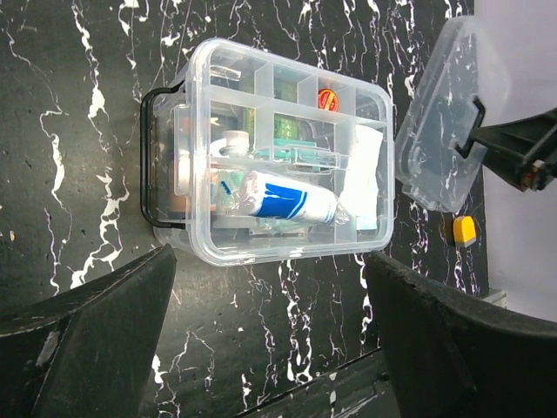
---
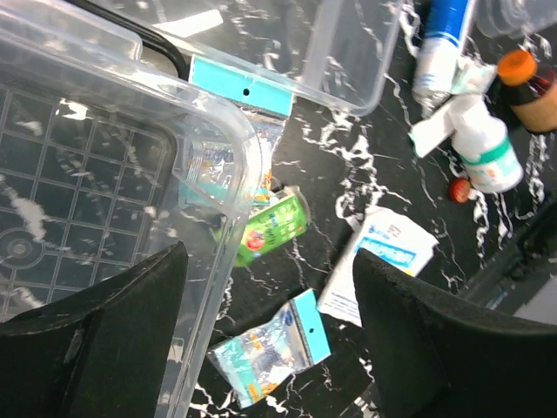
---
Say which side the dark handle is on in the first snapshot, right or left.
left
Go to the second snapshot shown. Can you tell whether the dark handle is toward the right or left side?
left
